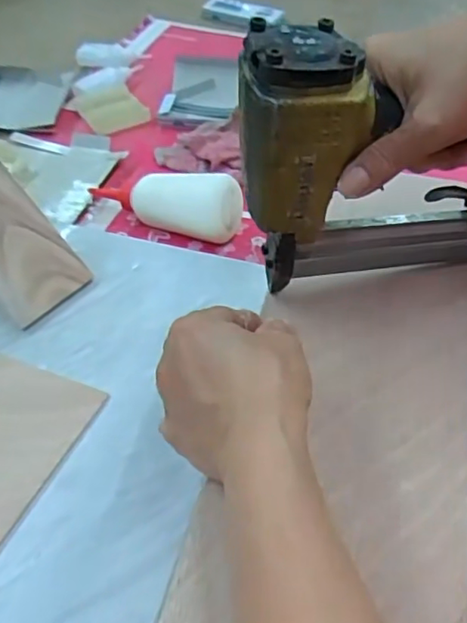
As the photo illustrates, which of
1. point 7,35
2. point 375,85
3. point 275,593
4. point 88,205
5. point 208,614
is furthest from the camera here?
point 7,35

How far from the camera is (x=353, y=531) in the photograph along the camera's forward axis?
11.63 inches

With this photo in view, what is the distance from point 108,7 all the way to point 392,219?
86.4cm

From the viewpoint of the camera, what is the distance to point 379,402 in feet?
1.142

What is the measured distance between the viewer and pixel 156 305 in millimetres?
512

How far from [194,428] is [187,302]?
0.222 metres

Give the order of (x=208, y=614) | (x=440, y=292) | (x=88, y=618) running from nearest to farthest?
(x=208, y=614), (x=88, y=618), (x=440, y=292)

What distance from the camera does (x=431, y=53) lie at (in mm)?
290

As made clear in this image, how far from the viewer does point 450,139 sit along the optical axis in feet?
0.982

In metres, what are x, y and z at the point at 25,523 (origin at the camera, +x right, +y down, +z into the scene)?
(-0.127, 0.132, 0.389)

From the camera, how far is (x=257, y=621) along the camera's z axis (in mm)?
202

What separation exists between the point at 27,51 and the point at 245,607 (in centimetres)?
89.7

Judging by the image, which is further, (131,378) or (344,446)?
(131,378)

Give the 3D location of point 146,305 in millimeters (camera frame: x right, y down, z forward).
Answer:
(-70, -5, 512)

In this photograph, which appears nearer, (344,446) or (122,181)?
(344,446)

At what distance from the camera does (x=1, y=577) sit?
369mm

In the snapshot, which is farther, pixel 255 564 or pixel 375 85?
pixel 375 85

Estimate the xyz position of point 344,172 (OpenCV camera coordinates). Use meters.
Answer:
(0.062, -0.076, 0.321)

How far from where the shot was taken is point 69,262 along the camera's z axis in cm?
52.7

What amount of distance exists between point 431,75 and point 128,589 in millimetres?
335

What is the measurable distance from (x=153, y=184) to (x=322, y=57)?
32.8 centimetres

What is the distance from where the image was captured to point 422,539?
0.290 metres

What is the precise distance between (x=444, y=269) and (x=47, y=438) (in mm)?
307
